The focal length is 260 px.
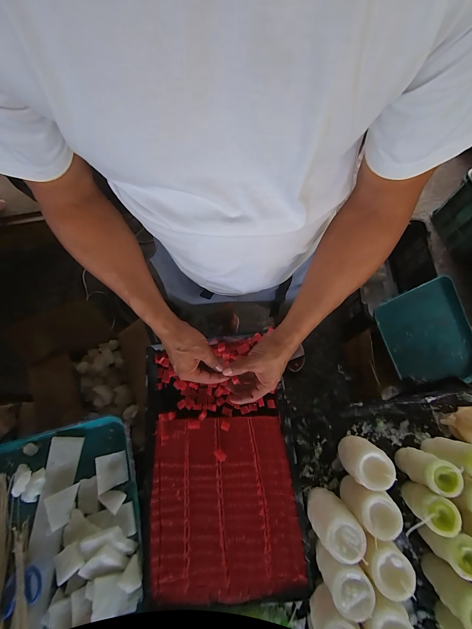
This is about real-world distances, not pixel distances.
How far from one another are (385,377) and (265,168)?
1.046 m

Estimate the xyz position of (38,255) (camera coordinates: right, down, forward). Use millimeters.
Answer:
(-1208, -363, 1574)

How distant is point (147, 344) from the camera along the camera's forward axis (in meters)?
0.856

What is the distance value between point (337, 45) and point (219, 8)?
0.217 feet

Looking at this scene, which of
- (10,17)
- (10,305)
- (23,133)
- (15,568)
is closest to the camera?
(10,17)

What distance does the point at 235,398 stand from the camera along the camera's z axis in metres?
0.482

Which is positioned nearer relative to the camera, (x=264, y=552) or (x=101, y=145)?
(x=101, y=145)

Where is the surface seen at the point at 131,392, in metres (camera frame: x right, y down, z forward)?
(-0.357, 0.265, 0.878)

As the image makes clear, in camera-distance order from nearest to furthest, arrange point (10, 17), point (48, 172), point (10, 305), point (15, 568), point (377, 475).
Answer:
1. point (10, 17)
2. point (48, 172)
3. point (377, 475)
4. point (15, 568)
5. point (10, 305)

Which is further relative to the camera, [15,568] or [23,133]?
[15,568]

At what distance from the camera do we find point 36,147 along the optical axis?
24.6cm

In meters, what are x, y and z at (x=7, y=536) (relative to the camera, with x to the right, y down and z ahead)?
(-0.435, 0.422, 0.489)

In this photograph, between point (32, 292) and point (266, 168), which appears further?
point (32, 292)

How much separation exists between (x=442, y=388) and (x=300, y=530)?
468 millimetres

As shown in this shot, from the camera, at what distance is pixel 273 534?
0.475 m

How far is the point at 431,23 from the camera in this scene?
14.1 centimetres

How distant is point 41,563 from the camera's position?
46.3 centimetres

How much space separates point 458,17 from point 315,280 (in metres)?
0.280

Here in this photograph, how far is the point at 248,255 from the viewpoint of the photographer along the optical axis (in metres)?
0.320

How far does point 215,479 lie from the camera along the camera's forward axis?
1.659ft

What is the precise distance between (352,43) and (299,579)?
0.691 m

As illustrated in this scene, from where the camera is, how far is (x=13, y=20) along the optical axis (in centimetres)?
13.8

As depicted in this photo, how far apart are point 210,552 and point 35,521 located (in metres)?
0.335
